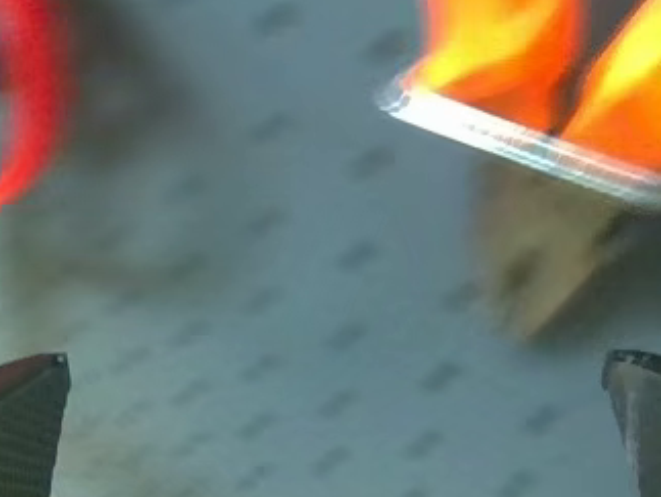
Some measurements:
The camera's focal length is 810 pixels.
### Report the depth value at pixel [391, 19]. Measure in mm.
152 mm

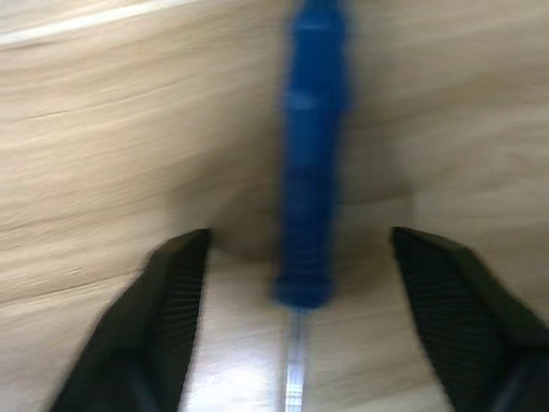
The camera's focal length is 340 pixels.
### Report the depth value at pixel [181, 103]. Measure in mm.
101 mm

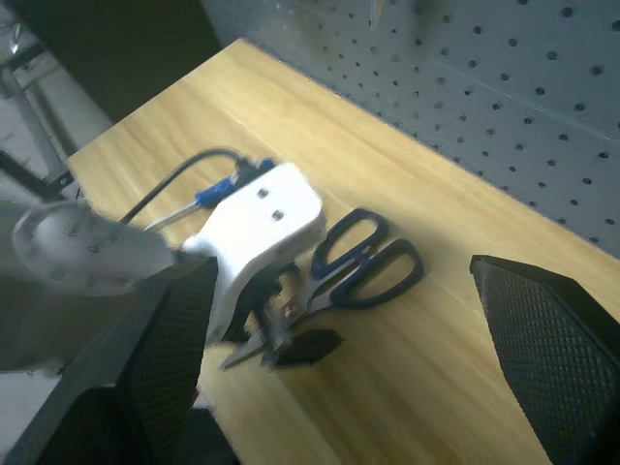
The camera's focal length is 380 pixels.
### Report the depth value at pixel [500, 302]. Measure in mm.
91 mm

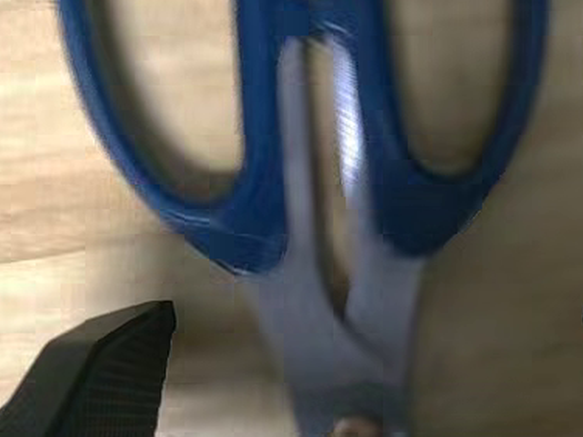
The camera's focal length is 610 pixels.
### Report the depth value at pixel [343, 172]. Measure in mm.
97 mm

